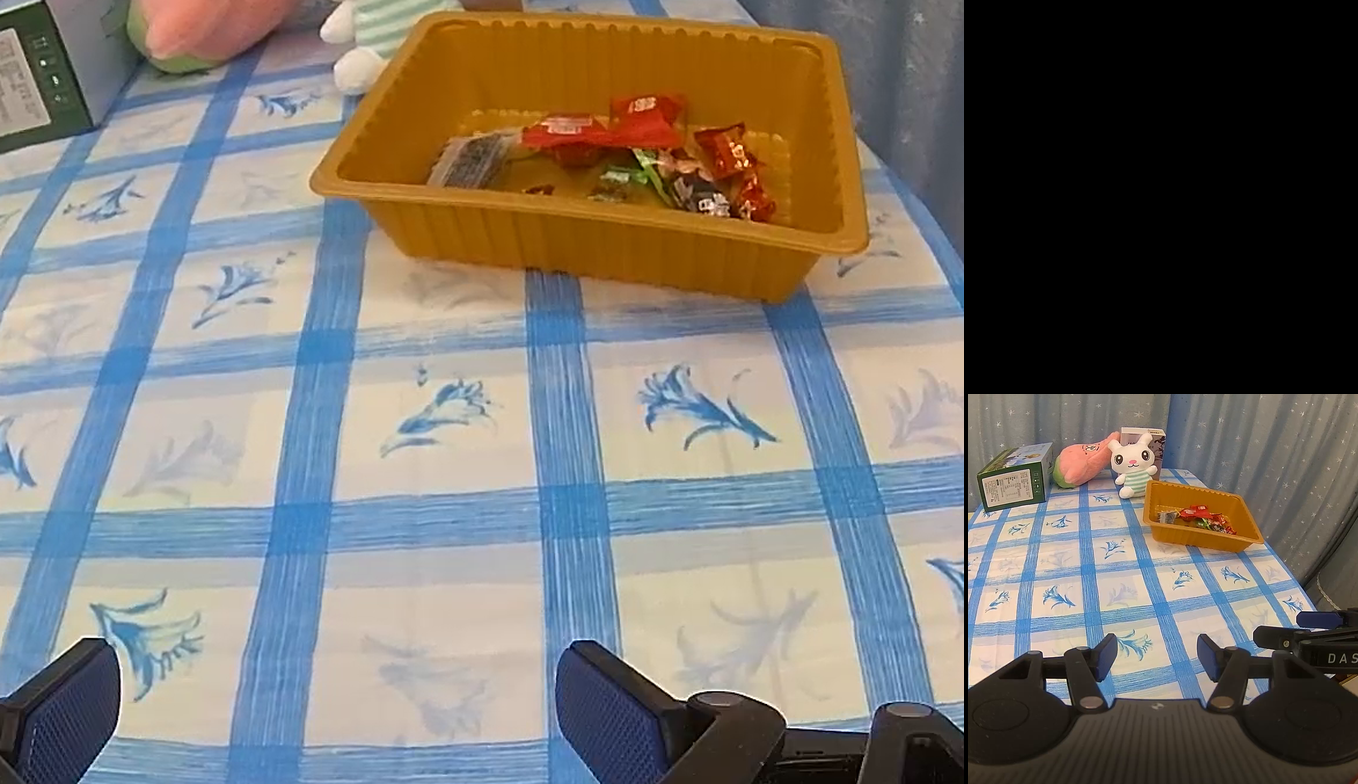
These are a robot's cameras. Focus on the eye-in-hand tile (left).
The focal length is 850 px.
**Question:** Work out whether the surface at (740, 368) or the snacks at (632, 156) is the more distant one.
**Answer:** The snacks at (632, 156)

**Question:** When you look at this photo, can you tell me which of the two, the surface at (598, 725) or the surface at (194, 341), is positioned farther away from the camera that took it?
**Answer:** The surface at (194, 341)

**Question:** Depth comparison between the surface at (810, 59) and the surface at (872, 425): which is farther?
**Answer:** The surface at (810, 59)

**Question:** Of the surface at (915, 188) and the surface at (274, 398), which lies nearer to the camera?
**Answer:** The surface at (274, 398)

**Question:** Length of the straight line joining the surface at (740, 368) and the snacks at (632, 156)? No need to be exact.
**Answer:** 165 mm

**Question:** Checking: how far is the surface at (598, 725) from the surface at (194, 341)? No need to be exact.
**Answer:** 390 mm

